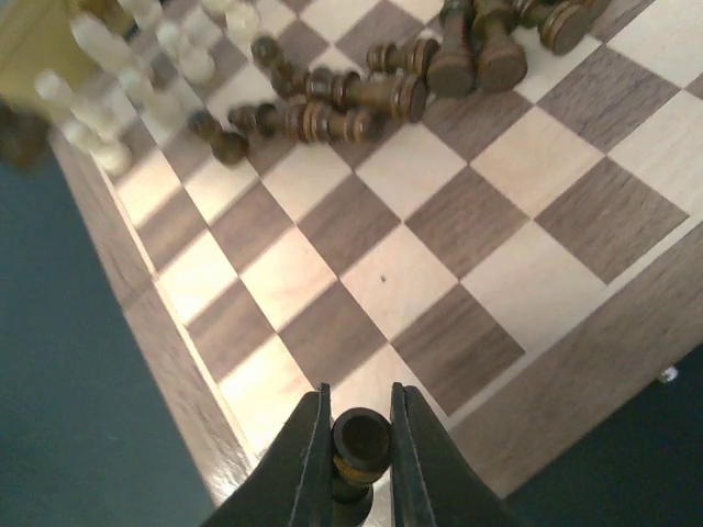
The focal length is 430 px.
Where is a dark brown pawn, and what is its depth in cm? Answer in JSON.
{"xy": [501, 59], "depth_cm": 14.1}
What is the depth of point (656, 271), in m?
0.122
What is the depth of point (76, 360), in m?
0.222
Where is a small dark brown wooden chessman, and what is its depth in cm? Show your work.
Pixel: (231, 147)
Edge pixels: (189, 119), (243, 157)
Apparent size = sqrt((243 - 189)**2 + (157 - 119)**2) = 66 px
Real size ~ 2.6 cm
Distance = focal length * real size / apparent size = 430 * 2.6 / 66 = 16.9 cm
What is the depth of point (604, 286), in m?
0.126
